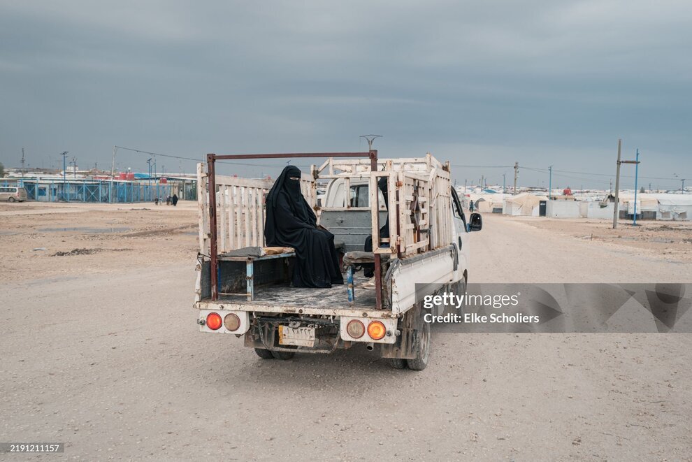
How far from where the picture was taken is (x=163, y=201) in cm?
6925

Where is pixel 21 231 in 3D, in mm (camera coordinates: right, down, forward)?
(-12846, 28, 23203)

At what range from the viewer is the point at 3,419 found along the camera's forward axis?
4.54 m

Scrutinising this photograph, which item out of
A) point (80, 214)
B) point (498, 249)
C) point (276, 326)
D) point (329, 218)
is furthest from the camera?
point (80, 214)

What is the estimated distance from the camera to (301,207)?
675 cm

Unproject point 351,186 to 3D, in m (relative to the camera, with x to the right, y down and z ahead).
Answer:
(0.07, -0.63, 8.33)

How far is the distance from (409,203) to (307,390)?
1.97m

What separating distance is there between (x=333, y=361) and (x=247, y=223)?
5.77ft

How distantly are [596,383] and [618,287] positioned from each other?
6174 millimetres

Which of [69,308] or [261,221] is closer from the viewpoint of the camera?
[261,221]

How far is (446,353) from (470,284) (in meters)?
4.92

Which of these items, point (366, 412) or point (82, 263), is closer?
point (366, 412)

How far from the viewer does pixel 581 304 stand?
9.34 metres

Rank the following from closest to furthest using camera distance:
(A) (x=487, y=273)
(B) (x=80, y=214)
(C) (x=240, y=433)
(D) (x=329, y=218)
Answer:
1. (C) (x=240, y=433)
2. (D) (x=329, y=218)
3. (A) (x=487, y=273)
4. (B) (x=80, y=214)

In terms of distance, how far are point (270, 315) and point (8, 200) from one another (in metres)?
53.2

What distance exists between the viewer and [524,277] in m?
12.5

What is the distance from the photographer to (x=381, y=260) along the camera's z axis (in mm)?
5797

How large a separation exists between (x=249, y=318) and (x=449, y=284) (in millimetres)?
3057

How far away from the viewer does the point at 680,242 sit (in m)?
24.2

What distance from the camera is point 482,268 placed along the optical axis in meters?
14.2

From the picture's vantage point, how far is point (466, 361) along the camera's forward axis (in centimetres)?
626

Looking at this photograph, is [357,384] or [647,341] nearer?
[357,384]

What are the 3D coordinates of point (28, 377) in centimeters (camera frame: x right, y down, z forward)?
(-302, 139, 557)
